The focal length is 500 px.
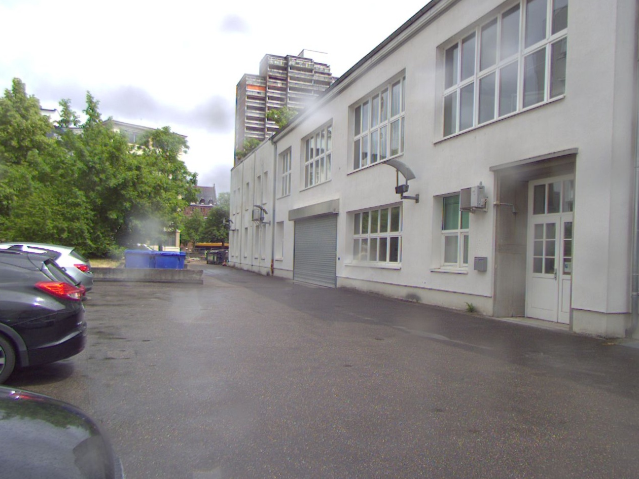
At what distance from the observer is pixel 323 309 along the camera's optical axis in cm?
1234

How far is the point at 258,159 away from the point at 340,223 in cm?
1586

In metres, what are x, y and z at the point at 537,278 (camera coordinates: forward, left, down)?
(12.15, -5.16, 0.90)

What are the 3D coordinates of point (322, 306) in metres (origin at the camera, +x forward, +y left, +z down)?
(12.88, -0.05, 1.68)

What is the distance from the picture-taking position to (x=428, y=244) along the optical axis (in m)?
15.0

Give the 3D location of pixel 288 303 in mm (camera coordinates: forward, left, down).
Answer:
(13521, 863, 1672)

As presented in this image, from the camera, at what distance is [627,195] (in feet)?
31.8

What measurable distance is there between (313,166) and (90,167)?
11684 mm

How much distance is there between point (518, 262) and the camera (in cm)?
1253

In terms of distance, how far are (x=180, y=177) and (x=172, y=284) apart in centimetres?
4064

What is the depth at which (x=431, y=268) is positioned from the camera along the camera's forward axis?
48.6 feet

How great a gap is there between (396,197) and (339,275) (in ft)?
18.6

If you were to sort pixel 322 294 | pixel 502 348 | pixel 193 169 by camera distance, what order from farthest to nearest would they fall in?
pixel 193 169, pixel 322 294, pixel 502 348

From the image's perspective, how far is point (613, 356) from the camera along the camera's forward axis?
9.58 meters

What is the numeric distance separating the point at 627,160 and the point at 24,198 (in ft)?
83.4

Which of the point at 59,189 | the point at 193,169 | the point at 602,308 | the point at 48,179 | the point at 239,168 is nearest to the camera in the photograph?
the point at 602,308

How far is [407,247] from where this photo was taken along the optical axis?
16092 millimetres

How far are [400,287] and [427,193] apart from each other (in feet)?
10.5

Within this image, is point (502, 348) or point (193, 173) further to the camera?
point (193, 173)

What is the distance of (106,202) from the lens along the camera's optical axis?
2637 cm

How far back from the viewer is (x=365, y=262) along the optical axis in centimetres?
1899

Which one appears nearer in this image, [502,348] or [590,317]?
[590,317]

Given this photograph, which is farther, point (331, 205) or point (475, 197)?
point (331, 205)
